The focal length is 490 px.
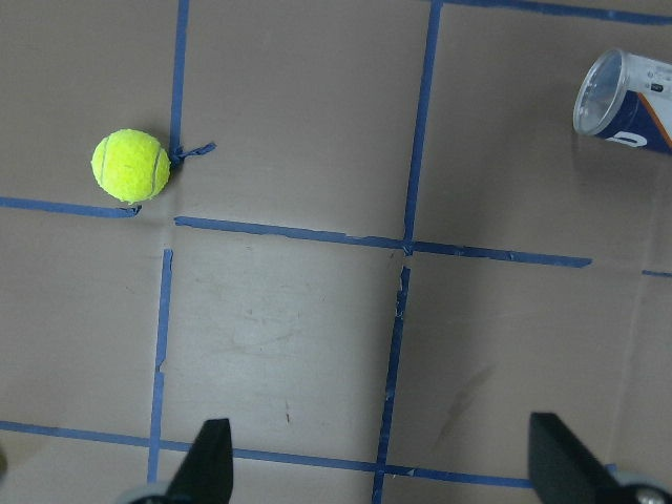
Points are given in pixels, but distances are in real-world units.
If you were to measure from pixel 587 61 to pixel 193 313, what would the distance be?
1.516 ft

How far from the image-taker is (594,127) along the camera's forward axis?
432 mm

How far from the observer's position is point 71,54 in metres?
0.471

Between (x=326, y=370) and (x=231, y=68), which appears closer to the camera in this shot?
(x=231, y=68)

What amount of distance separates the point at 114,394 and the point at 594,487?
0.508 m

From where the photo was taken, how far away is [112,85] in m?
0.474

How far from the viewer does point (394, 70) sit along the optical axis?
469 millimetres

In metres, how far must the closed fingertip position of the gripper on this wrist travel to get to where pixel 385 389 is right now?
0.357

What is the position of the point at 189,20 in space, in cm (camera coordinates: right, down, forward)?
(-14.5, -22.2, 46.6)

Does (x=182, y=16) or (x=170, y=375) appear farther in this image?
(x=170, y=375)

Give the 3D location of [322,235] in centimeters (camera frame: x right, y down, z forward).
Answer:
(-1.8, -1.5, 48.8)

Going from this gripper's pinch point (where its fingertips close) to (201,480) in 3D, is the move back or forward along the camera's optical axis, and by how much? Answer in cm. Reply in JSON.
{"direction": "back", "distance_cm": 4.5}

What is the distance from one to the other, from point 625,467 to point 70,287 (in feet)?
1.998

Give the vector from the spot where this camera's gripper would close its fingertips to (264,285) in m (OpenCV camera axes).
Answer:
(-0.090, -0.024, 0.334)

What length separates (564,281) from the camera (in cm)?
49.0

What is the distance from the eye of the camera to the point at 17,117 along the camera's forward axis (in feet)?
1.571

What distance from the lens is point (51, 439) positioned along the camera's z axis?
1.701 ft

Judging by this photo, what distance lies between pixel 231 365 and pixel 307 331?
0.087m

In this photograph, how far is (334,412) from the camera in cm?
50.9

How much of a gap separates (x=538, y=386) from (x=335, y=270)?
24.2cm

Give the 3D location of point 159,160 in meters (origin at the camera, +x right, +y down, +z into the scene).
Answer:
(-0.164, -0.082, 0.440)

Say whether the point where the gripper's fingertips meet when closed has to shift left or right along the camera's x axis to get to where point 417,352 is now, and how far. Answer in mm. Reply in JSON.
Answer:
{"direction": "right", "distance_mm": 67}

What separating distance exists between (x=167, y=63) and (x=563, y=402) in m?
0.525

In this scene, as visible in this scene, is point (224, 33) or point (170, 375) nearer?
point (224, 33)

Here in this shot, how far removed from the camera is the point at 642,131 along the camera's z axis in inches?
16.34
